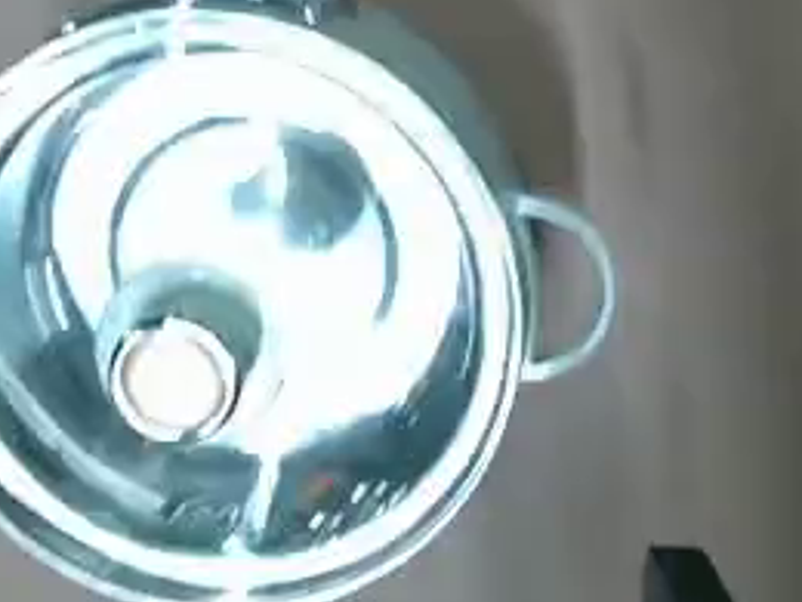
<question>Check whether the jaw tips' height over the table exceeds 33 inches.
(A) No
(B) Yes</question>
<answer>(A)</answer>
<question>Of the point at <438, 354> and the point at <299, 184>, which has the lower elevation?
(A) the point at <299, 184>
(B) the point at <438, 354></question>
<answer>(A)</answer>
